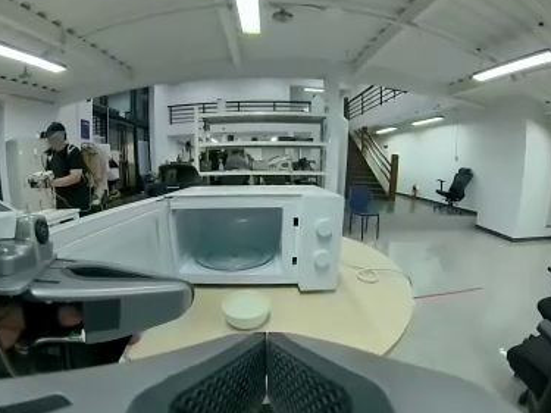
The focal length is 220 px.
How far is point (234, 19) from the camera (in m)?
1.934
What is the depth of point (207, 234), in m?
0.792
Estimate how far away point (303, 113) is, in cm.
298.1
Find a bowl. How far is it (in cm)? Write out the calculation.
Pixel: (247, 309)
Endpoints: (222, 310), (269, 310)
Size in pixels = 269 − 222 = 47 px
Actual size ≈ 9.6 cm
Distance = focal length × actual size ÷ size in pixels = 220 × 9.6 ÷ 47 = 44.9 cm
